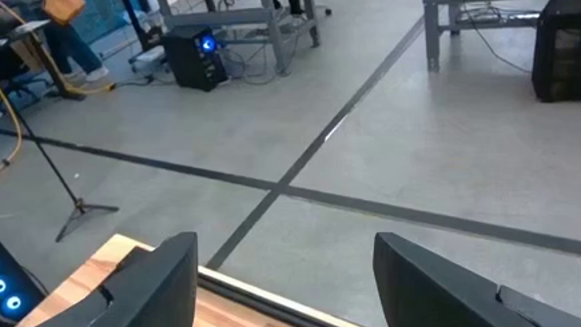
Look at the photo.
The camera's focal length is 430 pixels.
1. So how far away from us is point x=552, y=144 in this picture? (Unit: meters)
2.31 m.
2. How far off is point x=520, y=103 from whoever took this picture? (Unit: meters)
About 2.67 m from the camera.
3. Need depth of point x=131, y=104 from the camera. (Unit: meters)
Depth: 4.09 m.
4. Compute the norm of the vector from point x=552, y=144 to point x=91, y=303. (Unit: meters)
I'd say 2.62 m.
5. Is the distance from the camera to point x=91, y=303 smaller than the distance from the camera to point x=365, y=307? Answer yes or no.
Yes.
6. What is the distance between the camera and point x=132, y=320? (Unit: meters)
0.06 m.
